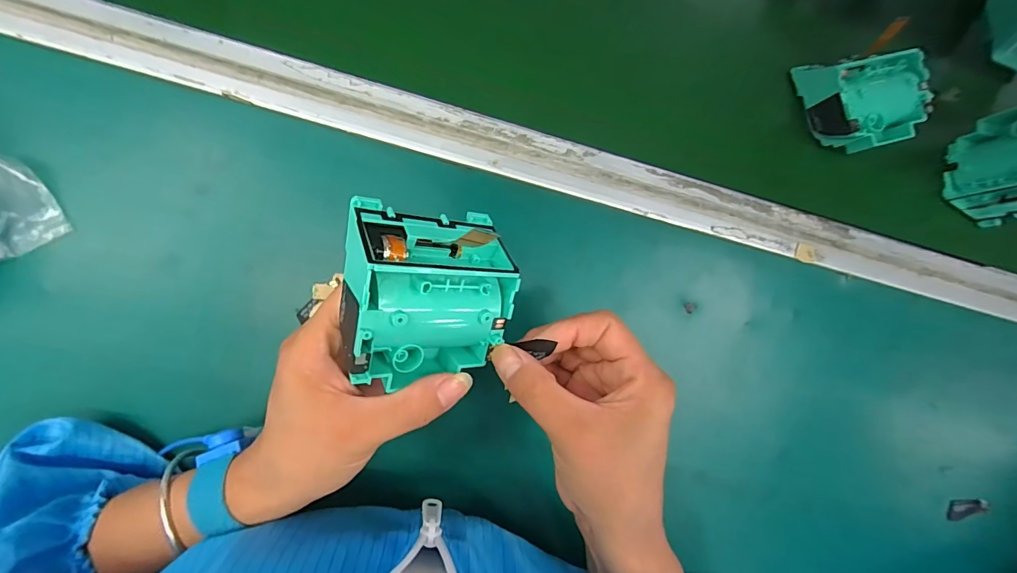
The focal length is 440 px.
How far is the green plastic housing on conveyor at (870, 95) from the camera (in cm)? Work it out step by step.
Edge pixels: (805, 114), (933, 94)
Actual span ≈ 10.1 cm
Span in the image = sqrt((933 - 805)^2 + (114 - 94)^2) = 130 px
Distance from the camera = focal length * actual span / span in the image = 440 * 10.1 / 130 = 34.2 cm
